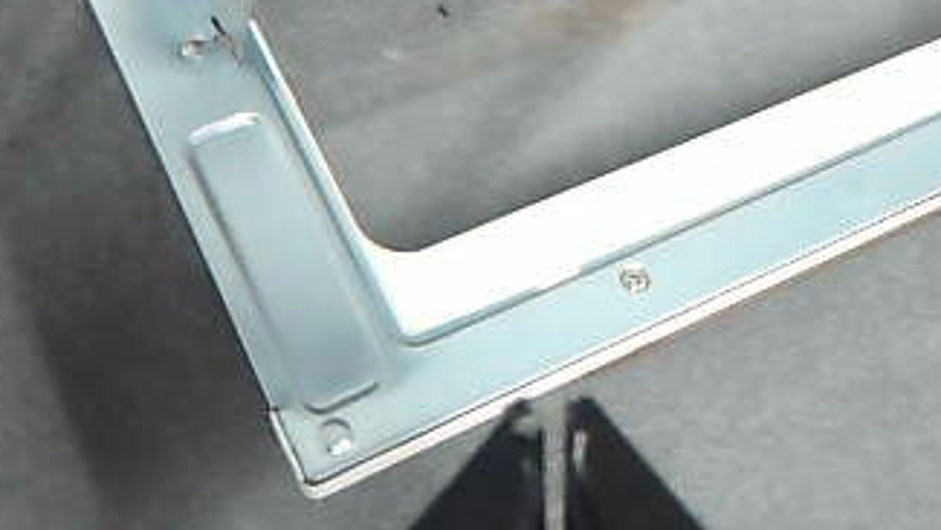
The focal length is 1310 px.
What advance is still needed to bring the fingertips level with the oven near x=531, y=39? Along the tool axis, the oven near x=531, y=39 sits beyond the tool tip by 24.3 centimeters.
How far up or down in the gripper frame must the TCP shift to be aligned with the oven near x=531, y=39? For the arm to point straight at the oven near x=531, y=39, its up/down shift in the end effector's frame is 3.6 centimeters down.
